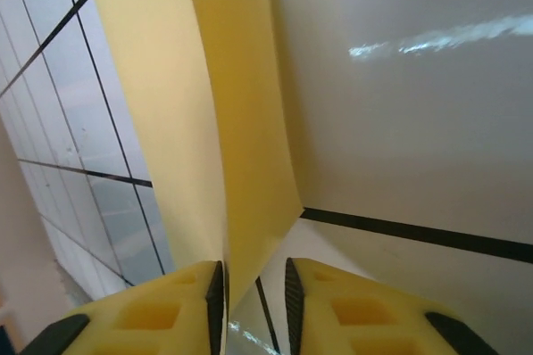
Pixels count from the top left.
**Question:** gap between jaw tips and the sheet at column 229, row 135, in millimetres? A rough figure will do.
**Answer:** 38

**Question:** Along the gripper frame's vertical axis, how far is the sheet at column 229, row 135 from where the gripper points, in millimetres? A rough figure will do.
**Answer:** up: 35

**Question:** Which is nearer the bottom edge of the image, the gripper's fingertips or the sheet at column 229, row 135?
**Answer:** the gripper's fingertips

